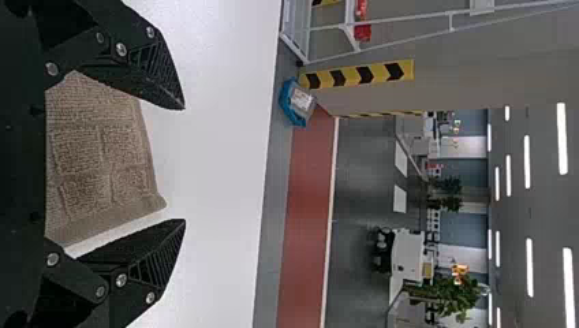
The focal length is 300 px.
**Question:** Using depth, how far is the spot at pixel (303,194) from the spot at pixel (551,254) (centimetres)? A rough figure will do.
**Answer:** 565 centimeters

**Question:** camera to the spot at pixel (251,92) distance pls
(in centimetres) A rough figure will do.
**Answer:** 34 centimeters

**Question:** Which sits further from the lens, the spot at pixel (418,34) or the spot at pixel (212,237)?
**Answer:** the spot at pixel (418,34)

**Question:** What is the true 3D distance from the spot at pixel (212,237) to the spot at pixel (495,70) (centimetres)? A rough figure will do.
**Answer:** 199 centimeters

